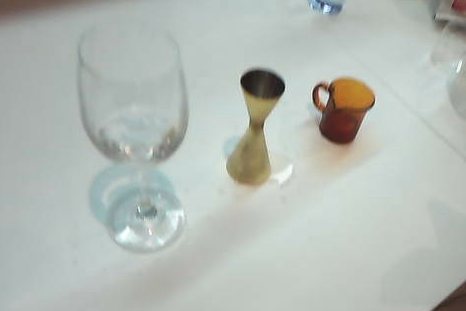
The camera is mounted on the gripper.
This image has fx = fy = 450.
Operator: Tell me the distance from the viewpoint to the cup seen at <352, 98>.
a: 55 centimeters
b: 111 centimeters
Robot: a
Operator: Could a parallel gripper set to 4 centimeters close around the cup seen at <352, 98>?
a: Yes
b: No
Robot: b
